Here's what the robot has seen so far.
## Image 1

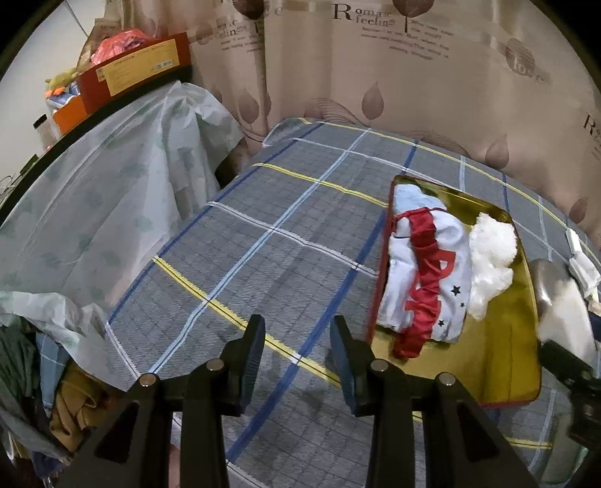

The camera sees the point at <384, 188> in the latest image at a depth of thirty centimetres.
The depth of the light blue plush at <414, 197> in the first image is twenty-two centimetres.
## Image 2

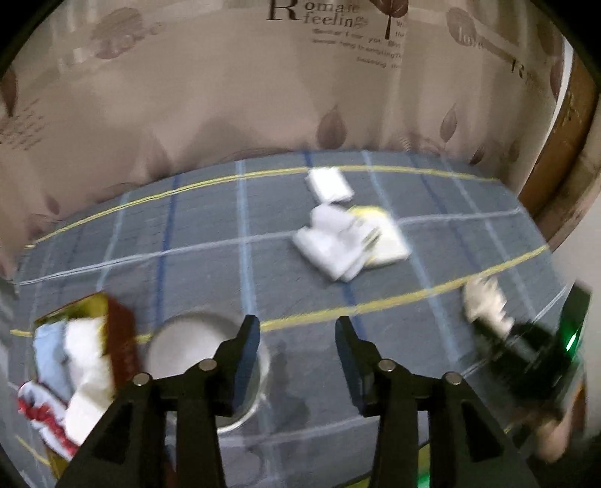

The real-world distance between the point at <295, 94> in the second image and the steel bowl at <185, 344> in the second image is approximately thirty-three centimetres.
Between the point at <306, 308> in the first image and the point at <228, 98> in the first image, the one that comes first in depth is the point at <306, 308> in the first image.
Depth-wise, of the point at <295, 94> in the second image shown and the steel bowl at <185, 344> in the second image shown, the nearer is the steel bowl at <185, 344> in the second image shown.
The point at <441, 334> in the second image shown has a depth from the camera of twenty-one centimetres.
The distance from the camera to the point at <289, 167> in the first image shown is thirty-four centimetres.
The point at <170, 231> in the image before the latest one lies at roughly sixty centimetres from the camera.
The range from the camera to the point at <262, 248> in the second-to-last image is twenty-five centimetres.
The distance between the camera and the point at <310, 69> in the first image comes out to thirty-seven centimetres.
